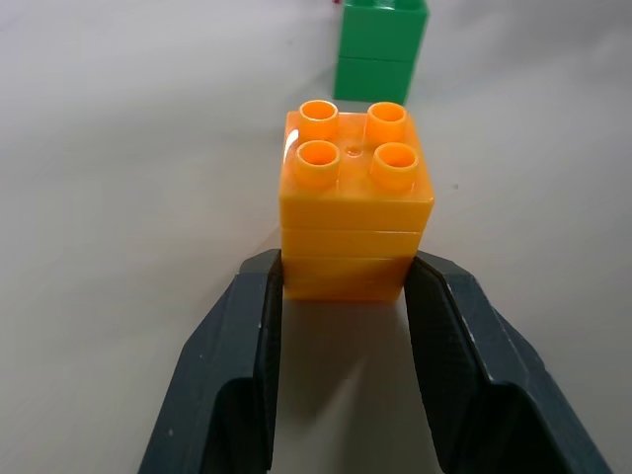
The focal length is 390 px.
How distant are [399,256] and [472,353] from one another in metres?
0.035

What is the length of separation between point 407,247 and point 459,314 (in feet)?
0.085

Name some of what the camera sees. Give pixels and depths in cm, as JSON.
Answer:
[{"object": "orange-yellow cube", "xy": [355, 197], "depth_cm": 8.2}, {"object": "green cube", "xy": [380, 48], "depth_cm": 15.2}]

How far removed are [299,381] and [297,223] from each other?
37 millimetres

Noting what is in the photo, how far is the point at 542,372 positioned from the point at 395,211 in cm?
4.0

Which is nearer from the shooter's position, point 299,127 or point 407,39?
point 299,127

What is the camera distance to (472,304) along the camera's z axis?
71mm

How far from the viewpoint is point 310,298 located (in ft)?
0.319

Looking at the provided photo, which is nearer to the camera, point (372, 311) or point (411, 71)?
point (372, 311)

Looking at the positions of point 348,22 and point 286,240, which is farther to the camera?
point 348,22

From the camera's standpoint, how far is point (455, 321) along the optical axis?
0.069m

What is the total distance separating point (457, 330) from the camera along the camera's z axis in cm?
6.7

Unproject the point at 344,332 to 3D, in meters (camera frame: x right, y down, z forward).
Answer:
(0.007, 0.023, 0.095)

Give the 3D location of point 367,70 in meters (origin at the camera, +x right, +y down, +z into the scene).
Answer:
(0.021, -0.069, 0.159)

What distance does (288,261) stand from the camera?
0.097 m

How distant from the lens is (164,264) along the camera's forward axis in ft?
0.363

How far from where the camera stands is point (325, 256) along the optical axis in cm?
9.5

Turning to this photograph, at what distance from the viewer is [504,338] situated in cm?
6.4
